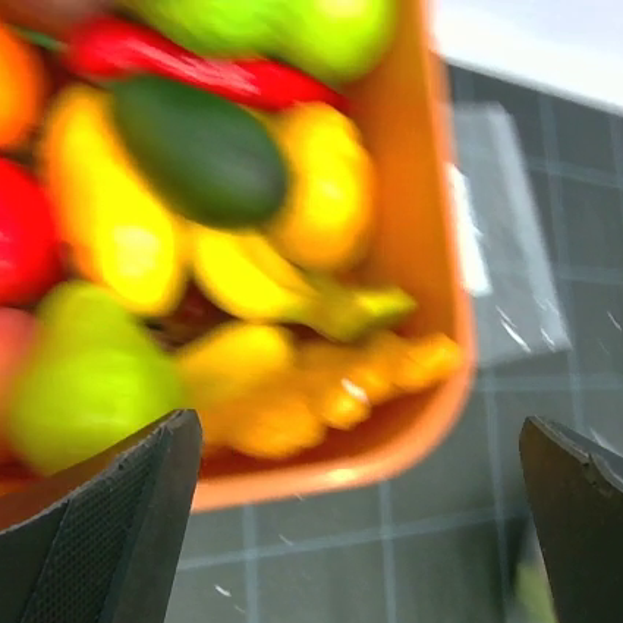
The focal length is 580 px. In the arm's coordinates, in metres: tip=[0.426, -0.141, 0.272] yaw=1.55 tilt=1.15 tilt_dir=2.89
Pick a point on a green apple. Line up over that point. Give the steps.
Green apple: at (334, 40)
Where the gripper would land: (252, 444)
Gap right in the image ~ 0.036 m
Gap up in the image ~ 0.210 m
Image right, in the arm's axes = (cos(yaw), sin(yaw)) = (cos(1.55), sin(1.55)) = (0.021, 1.000)
Image up, in the arm's axes = (-sin(yaw), cos(yaw)) = (-1.000, 0.021)
Move = gap right * image right + gap up * image up = 0.036 * (0.021, 1.000) + 0.210 * (-1.000, 0.021) = (-0.209, 0.040) m
New position = tip + move = (0.426, -0.141) + (-0.209, 0.040) = (0.217, -0.101) m
Distance to move = sqrt((-0.209)**2 + 0.040**2) = 0.213 m
Lined up to begin with (within 0.02 m)? 0.213 >= 0.02, so no
